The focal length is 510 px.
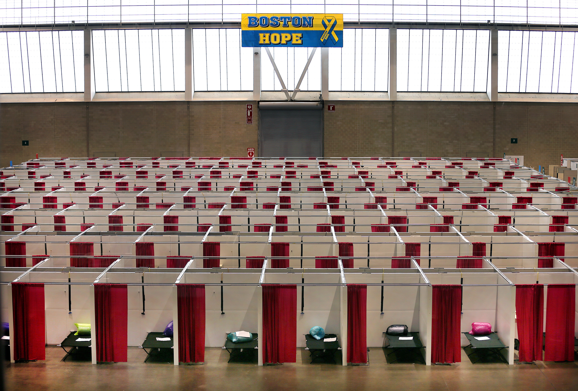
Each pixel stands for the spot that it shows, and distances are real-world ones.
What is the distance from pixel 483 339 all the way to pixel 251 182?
49.9 feet

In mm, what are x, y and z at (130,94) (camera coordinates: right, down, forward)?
(-12904, -8288, 41625)

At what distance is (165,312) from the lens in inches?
558

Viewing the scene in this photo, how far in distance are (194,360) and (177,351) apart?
19.7 inches

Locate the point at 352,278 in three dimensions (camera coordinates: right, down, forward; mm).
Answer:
(1809, 2374, 14555)

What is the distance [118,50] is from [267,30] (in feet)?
44.8

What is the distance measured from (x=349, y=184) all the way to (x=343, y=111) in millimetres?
15415

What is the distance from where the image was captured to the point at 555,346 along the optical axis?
13.6 metres

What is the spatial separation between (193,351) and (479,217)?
43.4 feet

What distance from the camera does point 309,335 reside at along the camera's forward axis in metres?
13.9

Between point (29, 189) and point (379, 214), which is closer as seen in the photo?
point (379, 214)

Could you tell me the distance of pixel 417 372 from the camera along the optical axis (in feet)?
43.3

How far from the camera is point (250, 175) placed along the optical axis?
2891 centimetres

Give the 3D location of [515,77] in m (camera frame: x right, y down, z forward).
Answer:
(18.23, -9.50, 41.12)

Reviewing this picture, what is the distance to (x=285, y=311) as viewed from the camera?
43.8 ft

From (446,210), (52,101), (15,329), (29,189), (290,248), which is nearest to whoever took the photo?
(15,329)

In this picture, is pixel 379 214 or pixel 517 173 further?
pixel 517 173

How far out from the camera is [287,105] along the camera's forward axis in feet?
132

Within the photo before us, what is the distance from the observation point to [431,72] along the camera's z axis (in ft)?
135

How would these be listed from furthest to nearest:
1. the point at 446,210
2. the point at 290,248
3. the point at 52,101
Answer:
the point at 52,101 > the point at 446,210 > the point at 290,248

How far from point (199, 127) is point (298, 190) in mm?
18716

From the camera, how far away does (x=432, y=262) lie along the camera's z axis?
17.0 meters

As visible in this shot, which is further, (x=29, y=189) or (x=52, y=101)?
(x=52, y=101)
